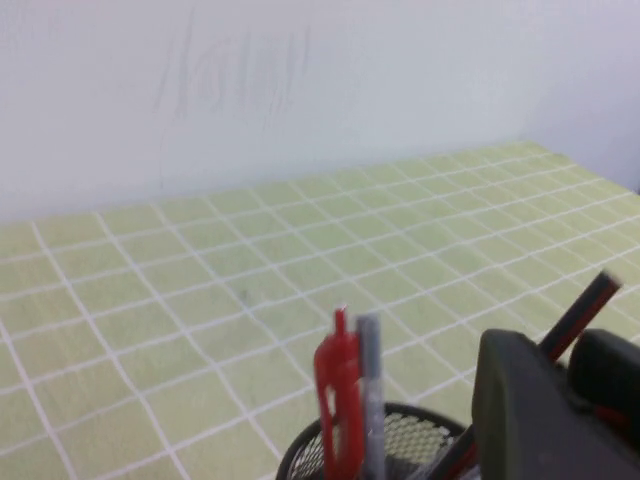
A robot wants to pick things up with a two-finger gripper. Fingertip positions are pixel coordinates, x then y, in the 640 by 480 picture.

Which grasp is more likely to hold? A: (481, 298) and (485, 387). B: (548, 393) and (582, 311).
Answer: B

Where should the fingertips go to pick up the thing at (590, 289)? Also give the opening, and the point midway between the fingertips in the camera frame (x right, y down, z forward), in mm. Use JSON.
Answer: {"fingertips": [[530, 324], [605, 373]], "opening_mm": 32, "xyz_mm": [96, 38, 232]}

